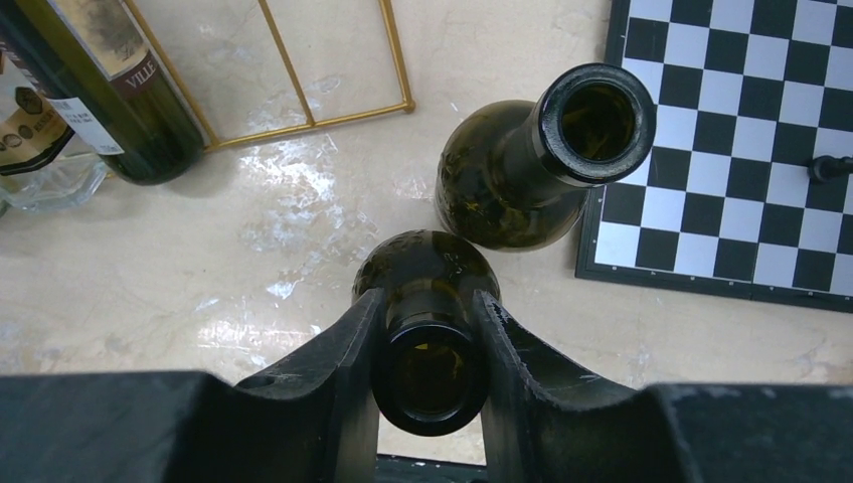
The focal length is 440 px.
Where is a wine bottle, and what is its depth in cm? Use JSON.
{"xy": [75, 42], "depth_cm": 26.5}
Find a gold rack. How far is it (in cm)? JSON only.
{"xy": [220, 143], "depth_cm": 38.6}
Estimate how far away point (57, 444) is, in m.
0.03
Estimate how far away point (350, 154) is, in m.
0.39
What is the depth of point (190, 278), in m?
0.39
